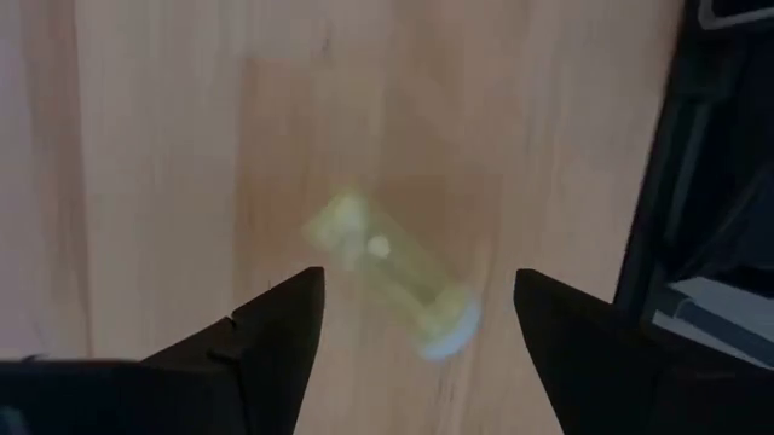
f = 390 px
In the wrist camera image, the vertical offset of the pale yellow translucent medicine bottle at x=353, y=231 from the gripper's pointing line is 0.2 centimeters up.
